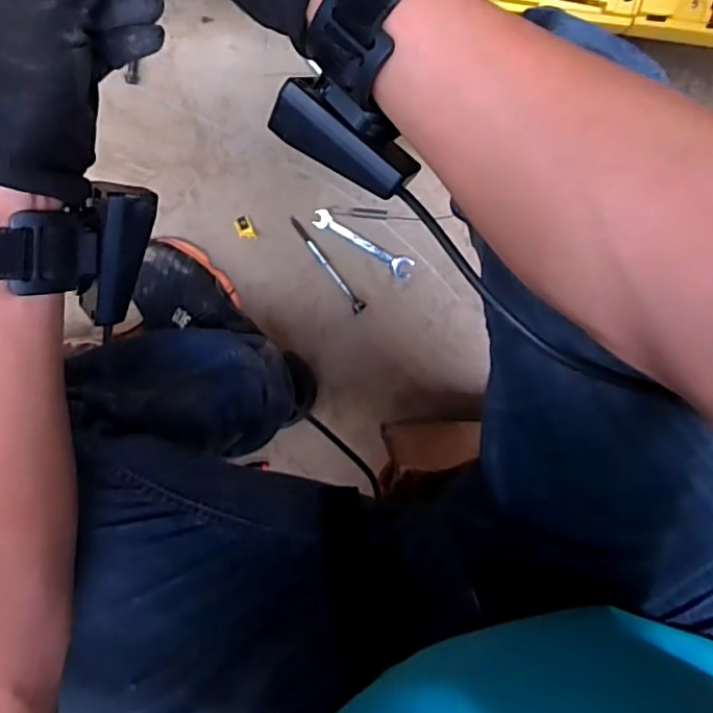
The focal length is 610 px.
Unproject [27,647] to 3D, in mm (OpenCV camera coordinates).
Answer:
(-130, 110, 270)

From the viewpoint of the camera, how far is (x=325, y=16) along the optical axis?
8.27 inches

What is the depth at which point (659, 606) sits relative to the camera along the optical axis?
1.202 ft

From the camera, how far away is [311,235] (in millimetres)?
716

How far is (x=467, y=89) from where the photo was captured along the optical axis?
7.70 inches

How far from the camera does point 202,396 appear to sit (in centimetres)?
54.8

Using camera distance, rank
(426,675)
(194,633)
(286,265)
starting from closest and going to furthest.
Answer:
(426,675)
(194,633)
(286,265)

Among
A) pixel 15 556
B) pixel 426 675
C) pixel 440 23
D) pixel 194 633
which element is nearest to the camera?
pixel 440 23

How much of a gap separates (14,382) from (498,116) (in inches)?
8.53

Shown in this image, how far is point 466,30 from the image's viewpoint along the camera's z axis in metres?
0.192

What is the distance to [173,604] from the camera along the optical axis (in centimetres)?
36.8

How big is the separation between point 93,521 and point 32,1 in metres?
0.252

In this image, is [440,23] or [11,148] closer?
[440,23]

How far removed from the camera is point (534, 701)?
0.282 meters

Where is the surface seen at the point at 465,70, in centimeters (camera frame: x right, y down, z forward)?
(3.7, -9.9, 19.4)

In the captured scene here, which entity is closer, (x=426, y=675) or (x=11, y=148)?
(x=11, y=148)

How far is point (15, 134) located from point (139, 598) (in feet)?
0.803

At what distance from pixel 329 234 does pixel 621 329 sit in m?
0.537

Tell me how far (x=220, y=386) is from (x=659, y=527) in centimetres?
36.8

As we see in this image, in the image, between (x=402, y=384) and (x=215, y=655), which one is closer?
(x=215, y=655)

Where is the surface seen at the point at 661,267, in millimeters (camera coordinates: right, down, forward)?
(91, -29, 183)

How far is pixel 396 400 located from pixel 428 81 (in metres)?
0.596

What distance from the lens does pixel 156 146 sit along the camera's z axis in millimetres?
684
